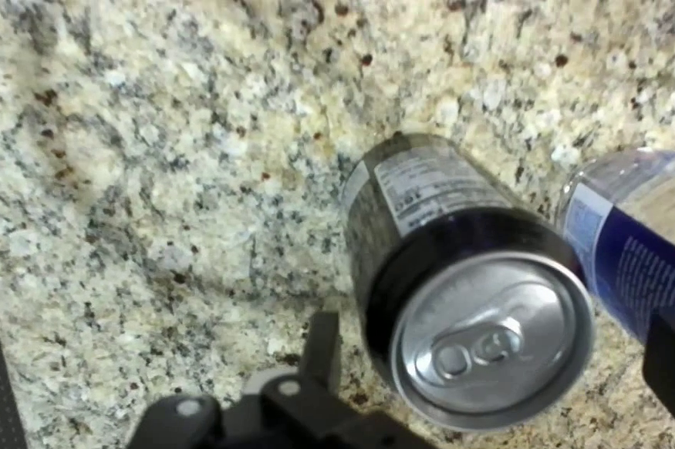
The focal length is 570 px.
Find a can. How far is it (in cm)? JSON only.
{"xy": [474, 305], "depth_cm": 13.9}
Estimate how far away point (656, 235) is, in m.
0.188
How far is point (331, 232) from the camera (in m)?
0.250
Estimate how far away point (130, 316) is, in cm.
25.3
